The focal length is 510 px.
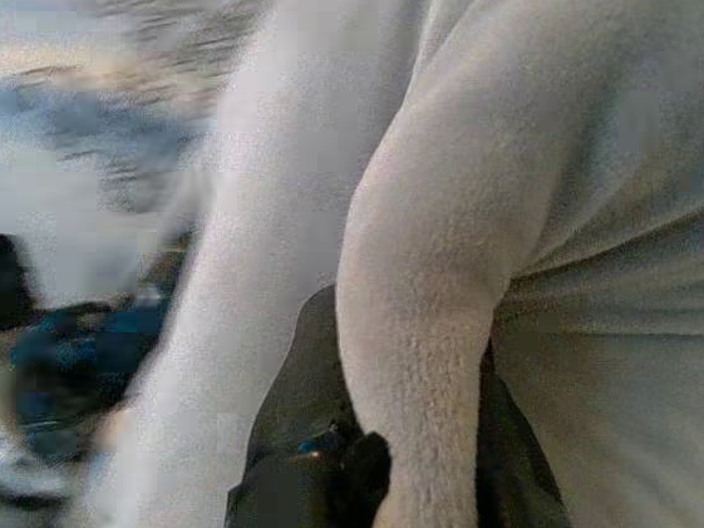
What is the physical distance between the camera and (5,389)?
17.5 cm

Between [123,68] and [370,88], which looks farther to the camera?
[123,68]

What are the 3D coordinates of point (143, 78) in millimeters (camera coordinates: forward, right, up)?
(302, -125, 112)

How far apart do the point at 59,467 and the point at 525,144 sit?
0.186 m

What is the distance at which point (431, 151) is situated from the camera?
61 mm

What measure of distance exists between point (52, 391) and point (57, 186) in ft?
0.558

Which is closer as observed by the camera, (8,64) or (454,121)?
(454,121)

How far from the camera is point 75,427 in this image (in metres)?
0.174

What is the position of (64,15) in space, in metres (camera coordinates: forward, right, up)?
(0.297, -0.171, 0.148)

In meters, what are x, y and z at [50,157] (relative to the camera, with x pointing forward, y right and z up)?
(0.297, -0.180, 0.064)

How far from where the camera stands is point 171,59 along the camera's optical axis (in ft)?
1.000

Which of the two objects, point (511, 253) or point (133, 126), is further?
point (133, 126)

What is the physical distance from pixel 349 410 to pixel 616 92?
4.9 centimetres

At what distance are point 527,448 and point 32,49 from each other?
34.8cm

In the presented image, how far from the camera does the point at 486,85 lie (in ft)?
0.200

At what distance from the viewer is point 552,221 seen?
0.067 metres

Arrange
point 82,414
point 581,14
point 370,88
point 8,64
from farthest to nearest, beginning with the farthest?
point 8,64 → point 82,414 → point 370,88 → point 581,14

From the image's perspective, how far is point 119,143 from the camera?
301mm

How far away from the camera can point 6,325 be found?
0.625 feet

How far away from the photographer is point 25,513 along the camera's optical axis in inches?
7.27

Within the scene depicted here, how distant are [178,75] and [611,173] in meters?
0.296

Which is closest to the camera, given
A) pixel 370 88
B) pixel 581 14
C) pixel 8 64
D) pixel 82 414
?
pixel 581 14
